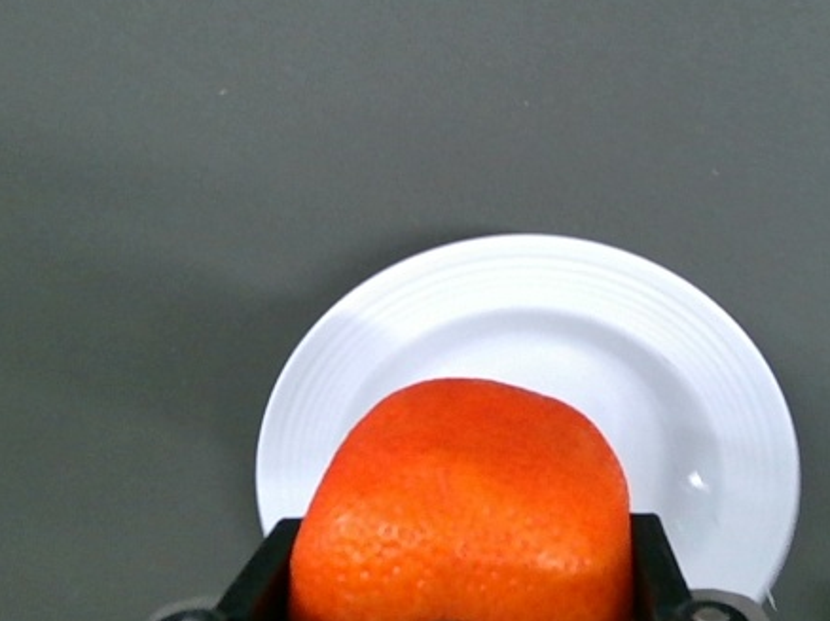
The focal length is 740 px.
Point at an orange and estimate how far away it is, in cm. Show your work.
Pixel: (459, 595)
Edges: (292, 563), (630, 563)
Size in the image = 630 - 292 = 338 px
True size ≈ 6.1 cm
Depth = focal length × true size / size in the image = 740 × 6.1 / 338 = 13.4 cm
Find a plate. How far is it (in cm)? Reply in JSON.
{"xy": [584, 322], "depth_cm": 28.7}
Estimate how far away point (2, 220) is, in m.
0.303
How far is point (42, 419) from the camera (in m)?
0.327
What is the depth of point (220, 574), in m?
0.348
